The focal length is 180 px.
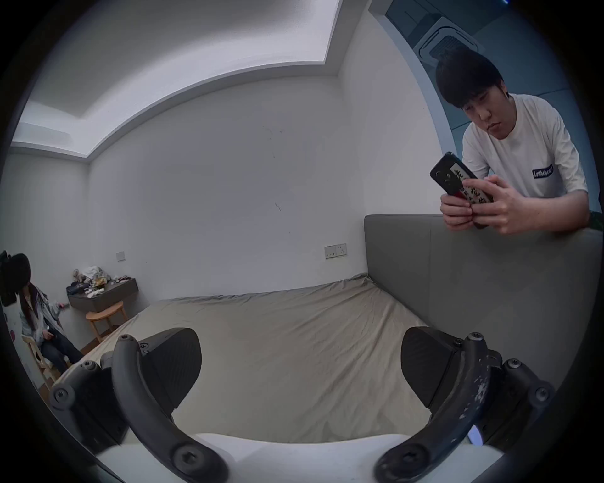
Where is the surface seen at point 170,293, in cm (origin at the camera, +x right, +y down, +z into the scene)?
(-122.8, 47.9, 133.6)

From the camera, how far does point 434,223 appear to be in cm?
56.4

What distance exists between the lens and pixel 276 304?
115.6 cm

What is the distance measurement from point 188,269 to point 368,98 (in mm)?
1900

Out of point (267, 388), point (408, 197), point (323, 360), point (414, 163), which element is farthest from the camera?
point (408, 197)

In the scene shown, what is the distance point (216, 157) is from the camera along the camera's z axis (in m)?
1.225

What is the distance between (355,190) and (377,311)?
899 mm

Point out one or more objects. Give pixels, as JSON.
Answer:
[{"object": "person", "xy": [522, 157]}, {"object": "wooden stool", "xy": [108, 313]}]

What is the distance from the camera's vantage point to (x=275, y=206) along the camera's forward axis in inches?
51.45

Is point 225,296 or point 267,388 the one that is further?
point 225,296

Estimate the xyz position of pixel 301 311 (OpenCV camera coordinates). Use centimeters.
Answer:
(-0.3, 42.2, 103.4)

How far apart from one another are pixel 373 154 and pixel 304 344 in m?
1.197

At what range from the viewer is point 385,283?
1.063 m

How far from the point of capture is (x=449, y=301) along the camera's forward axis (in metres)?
0.495

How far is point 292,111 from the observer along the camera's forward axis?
1.211 metres

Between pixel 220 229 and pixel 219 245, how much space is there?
123 mm

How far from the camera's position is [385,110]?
29.96 inches

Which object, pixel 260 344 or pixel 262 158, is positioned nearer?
pixel 260 344
